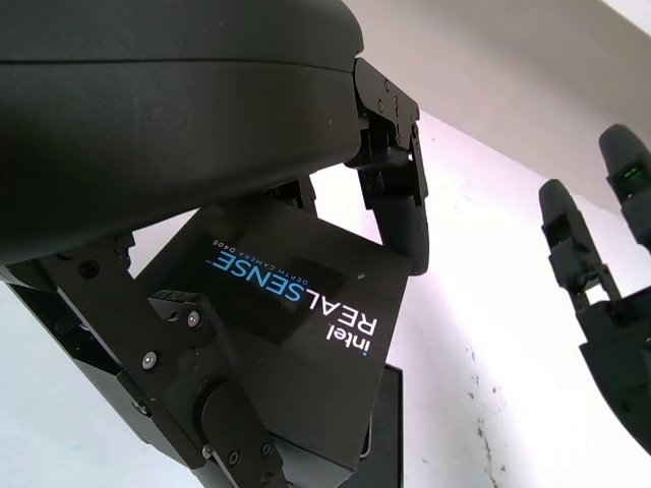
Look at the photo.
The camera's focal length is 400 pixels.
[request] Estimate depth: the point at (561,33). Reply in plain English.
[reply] Somewhere near 18.3 inches.
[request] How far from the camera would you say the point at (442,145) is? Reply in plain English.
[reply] Its depth is about 22.0 inches.
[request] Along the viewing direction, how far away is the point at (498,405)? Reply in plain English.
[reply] It's 13.3 inches away.
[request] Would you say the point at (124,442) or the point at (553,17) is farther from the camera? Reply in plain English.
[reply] The point at (553,17) is more distant.
